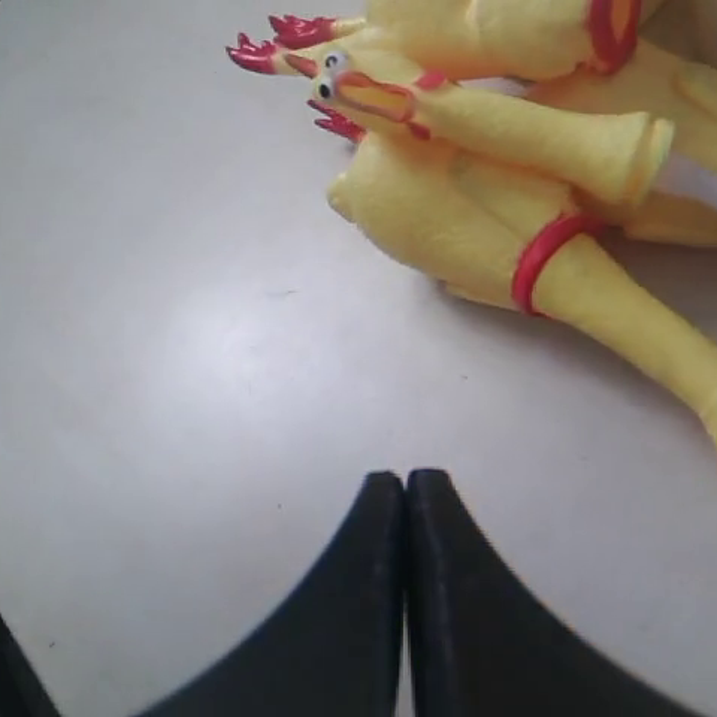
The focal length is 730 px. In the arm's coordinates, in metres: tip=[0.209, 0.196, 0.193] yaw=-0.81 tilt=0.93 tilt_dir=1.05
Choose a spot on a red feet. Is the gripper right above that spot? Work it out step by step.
Red feet: at (296, 33)
Going straight down, the gripper lands at: (578, 660)
Gap right in the image ≈ -0.114 m
Gap up in the image ≈ 0.325 m
Image right, in the arm's axes = (cos(yaw), sin(yaw)) = (cos(-0.81), sin(-0.81)) = (0.689, -0.724)
Image up, in the arm's axes = (-sin(yaw), cos(yaw)) = (0.724, 0.689)
Move = gap right × image right + gap up × image up = -0.114 × (0.689, -0.724) + 0.325 × (0.724, 0.689) = (0.157, 0.306) m
New position = tip + move = (0.209, 0.196) + (0.157, 0.306) = (0.366, 0.502) m
Length of the move = √(0.157² + 0.306²) = 0.344 m
Lined up (within 0.02 m)? 0.344 ≥ 0.02, so no
